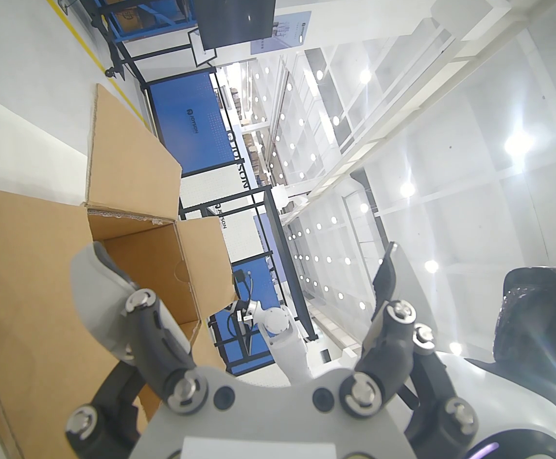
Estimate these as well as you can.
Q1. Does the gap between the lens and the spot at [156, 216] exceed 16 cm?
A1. yes

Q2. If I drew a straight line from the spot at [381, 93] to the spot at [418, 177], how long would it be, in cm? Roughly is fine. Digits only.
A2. 186

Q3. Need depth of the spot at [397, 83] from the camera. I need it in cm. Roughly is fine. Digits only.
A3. 454

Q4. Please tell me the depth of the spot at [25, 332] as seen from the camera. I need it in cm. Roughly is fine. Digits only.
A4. 11

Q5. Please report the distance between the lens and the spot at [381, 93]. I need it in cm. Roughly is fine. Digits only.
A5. 467

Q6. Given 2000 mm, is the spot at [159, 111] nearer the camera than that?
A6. no

